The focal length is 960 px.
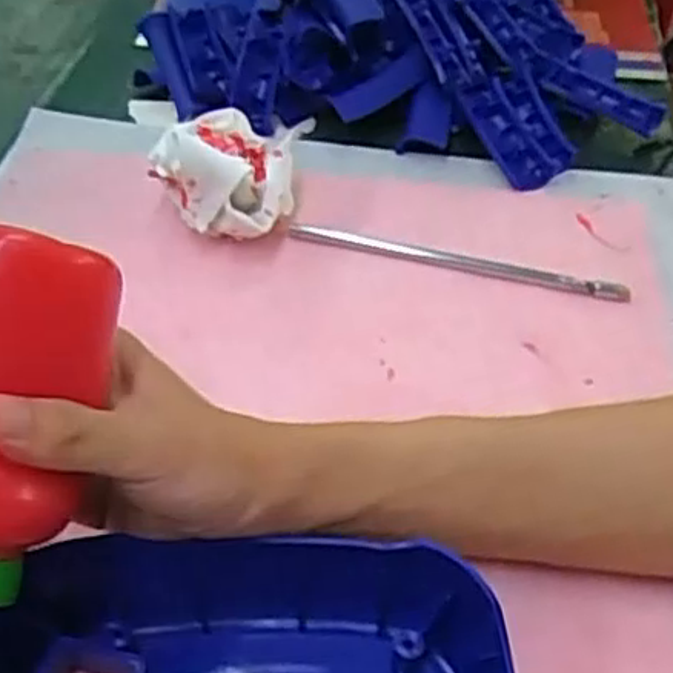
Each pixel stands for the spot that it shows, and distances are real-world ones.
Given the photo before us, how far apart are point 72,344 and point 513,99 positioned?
401 millimetres

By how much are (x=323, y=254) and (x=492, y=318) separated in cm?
9.5

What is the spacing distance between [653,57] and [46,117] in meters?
0.418

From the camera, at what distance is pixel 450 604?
13.55 inches

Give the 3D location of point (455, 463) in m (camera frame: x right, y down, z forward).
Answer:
(0.043, 0.046, 0.360)

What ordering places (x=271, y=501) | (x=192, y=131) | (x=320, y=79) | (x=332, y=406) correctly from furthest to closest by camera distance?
(x=320, y=79)
(x=192, y=131)
(x=332, y=406)
(x=271, y=501)

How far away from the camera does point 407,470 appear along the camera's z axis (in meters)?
0.357

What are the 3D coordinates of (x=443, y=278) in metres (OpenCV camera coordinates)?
(0.055, -0.030, 0.507)

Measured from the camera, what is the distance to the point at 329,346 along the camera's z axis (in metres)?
0.468

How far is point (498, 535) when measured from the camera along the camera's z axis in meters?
0.364

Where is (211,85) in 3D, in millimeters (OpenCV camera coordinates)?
(-80, -160, 602)

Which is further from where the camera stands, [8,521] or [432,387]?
[432,387]

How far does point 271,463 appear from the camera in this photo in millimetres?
337

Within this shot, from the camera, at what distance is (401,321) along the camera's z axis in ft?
1.580

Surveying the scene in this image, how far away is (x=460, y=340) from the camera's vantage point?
0.479 m

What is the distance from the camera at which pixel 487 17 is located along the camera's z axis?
0.645m

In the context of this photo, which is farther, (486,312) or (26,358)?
(486,312)

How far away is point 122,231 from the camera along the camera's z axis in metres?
0.513

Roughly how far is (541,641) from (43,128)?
412mm

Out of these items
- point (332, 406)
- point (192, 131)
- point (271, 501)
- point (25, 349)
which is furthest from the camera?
point (192, 131)

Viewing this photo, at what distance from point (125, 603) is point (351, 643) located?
8.3 centimetres

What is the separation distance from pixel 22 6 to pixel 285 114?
24.1cm
